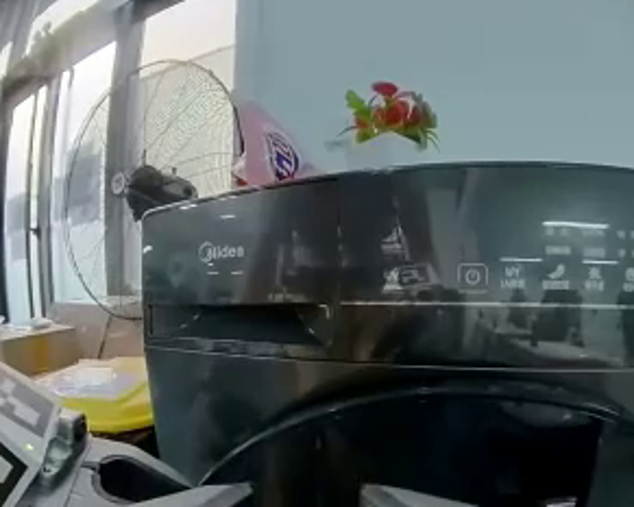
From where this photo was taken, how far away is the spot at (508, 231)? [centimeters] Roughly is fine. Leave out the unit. 20
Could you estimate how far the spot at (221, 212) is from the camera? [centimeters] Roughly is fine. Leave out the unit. 27
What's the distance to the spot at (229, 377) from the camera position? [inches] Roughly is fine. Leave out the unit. 10
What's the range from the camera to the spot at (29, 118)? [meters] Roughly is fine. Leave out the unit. 1.97
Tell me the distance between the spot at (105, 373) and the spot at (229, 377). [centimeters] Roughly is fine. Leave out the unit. 62
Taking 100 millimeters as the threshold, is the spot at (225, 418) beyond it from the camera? yep
